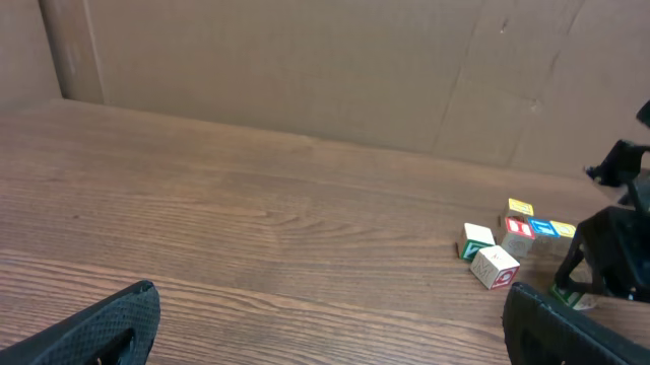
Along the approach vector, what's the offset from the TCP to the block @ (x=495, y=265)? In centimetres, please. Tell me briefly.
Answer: Roughly 18.9 cm.
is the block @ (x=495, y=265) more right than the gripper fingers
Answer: yep
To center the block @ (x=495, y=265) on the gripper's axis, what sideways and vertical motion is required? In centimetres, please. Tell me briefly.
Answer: The gripper should go 17.0 cm right and 14.6 cm down.
